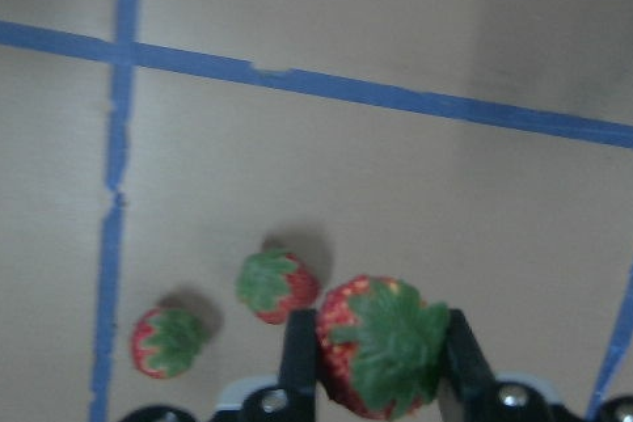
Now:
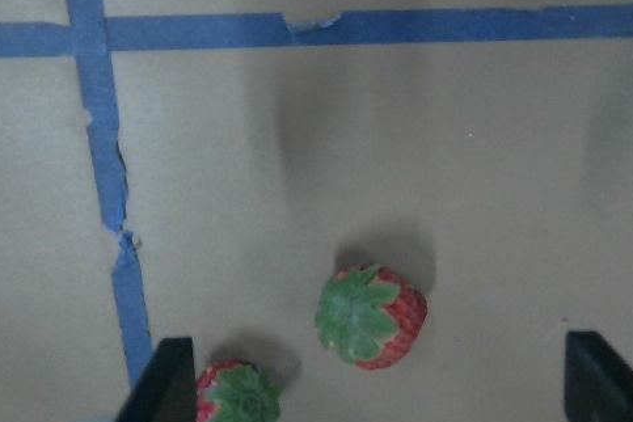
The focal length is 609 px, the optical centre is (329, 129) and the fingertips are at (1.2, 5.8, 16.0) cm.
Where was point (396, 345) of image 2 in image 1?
[287, 304]
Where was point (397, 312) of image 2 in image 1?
[293, 281]
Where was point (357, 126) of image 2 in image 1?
[290, 148]
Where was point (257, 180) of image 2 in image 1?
[217, 173]
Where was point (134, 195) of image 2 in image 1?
[130, 167]
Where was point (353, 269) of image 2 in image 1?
[271, 248]
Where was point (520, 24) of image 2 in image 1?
[406, 100]
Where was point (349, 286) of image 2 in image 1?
[263, 257]
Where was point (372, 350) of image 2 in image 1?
[270, 304]
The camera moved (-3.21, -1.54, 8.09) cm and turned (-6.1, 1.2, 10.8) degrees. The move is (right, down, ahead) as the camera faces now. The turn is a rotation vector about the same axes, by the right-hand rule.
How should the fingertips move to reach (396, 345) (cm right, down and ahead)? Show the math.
In image 1: (287, 304)
Lens distortion: small
Corrected for the turn = (287, 304) rotated by (6.1, -1.2, -10.8) degrees = (302, 242)
Disparity in y = 242 - 345 = -103 px
Pixels from centre = 242 - 129 = 113 px
Depth = (focal length * move down - pixels from centre * move ahead) / disparity = (609 * (-1.54) - 113 * 8.09) / (-103) = (-937.86 - 914.17) / (-103) = -1852.03 / (-103) = 18.0 cm
Right of the camera = (x - centre x) * depth / focal length = (396 - 329) * 18.0 / 609 = 2.0 cm
Down from the camera = (y - centre y) * depth / focal length = (345 - 129) * 18.0 / 609 = 6.4 cm
Offset = (right, down, depth) - fingertips = (2.0, 6.4, 18.0) - (1.2, 5.8, 16.0) = (0.8, 0.6, 2.0) cm
If I closed now, would that point be between the fingertips? no
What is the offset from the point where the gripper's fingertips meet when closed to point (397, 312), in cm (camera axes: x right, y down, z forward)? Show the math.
In image 1: (293, 281)
Lens distortion: small
Corrected for the turn = (293, 281) rotated by (6.1, -1.2, -10.8) degrees = (304, 219)
Disparity in x = 304 - 397 = -93 px
Pixels from centre = 304 - 329 = -25 px
Depth = (focal length * move right - pixels from centre * move ahead) / disparity = (609 * (-3.21) - (-25) * 8.09) / (-93) = (-1954.89 - (-202.25)) / (-93) = -1752.64 / (-93) = 18.8 cm
Right of the camera = (x - centre x) * depth / focal length = (397 - 329) * 18.8 / 609 = 2.1 cm
Down from the camera = (y - centre y) * depth / focal length = (312 - 129) * 18.8 / 609 = 5.6 cm
Offset = (right, down, depth) - fingertips = (2.1, 5.6, 18.8) - (1.2, 5.8, 16.0) = (0.9, -0.2, 2.8) cm
If I closed now, would that point be between the fingertips? no
